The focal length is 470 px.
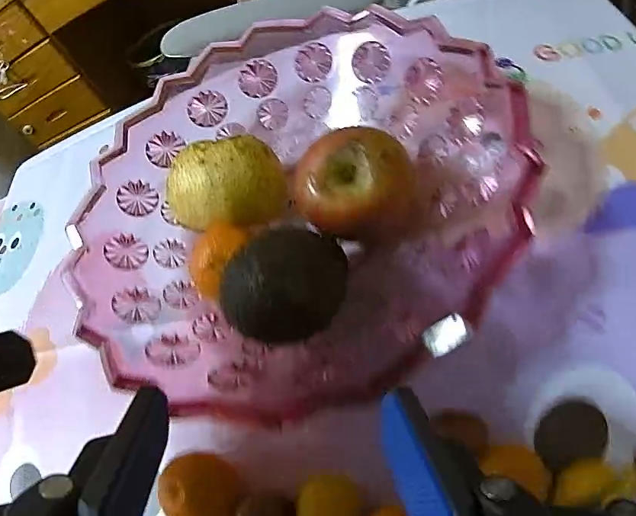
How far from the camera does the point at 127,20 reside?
1368mm

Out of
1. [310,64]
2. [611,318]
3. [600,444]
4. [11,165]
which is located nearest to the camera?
[600,444]

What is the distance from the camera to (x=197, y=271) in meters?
0.25

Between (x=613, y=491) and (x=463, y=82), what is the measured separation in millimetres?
221

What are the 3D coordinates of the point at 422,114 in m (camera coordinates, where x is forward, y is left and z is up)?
(0.273, -0.065, 0.087)

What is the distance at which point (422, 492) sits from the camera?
0.08 metres

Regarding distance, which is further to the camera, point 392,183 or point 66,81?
point 66,81

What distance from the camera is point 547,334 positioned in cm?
22.0

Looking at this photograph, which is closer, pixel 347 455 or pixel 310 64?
pixel 347 455

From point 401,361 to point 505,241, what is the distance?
2.56 inches

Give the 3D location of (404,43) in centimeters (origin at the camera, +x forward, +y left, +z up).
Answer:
(27.3, -5.7, 13.7)

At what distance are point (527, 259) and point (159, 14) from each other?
156.1 centimetres

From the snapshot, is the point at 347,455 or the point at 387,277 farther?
the point at 387,277

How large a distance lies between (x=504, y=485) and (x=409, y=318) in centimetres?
12.4

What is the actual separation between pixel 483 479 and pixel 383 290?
16.3 cm

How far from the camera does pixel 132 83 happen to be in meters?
1.38

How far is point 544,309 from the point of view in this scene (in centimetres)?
22.7

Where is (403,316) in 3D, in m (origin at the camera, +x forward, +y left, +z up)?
(0.204, -0.038, -0.026)

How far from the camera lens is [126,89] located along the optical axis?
52.78 inches

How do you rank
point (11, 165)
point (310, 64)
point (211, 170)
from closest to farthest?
point (211, 170) < point (310, 64) < point (11, 165)

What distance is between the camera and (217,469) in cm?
21.3

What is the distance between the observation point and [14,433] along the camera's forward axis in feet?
0.96

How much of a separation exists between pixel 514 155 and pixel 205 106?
0.22 m
